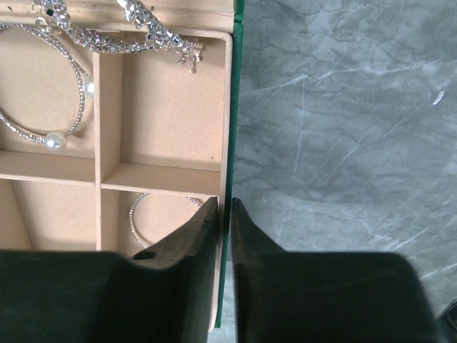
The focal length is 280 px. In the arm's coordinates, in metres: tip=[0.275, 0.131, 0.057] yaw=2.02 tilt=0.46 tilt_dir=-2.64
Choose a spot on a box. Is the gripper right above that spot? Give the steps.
Box: at (154, 133)
Where the gripper would land: (223, 204)
Offset right in the image ≈ -0.045 m
Offset up in the image ≈ 0.026 m
Image right, in the arm's axes = (cos(yaw), sin(yaw)) = (cos(2.02), sin(2.02)) = (-0.434, 0.901)
Image up, in the arm's axes = (-sin(yaw), cos(yaw)) = (-0.901, -0.434)
Move = offset right · image right + offset up · image up = -0.045 · (-0.434, 0.901) + 0.026 · (-0.901, -0.434) = (-0.004, -0.052) m
Target = tip + move = (0.275, 0.131) + (-0.004, -0.052) = (0.271, 0.079) m
Length of the move = √((-0.004)² + (-0.052)²) = 0.052 m
Lined up (within 0.02 m)? 0.052 ≥ 0.02, so no
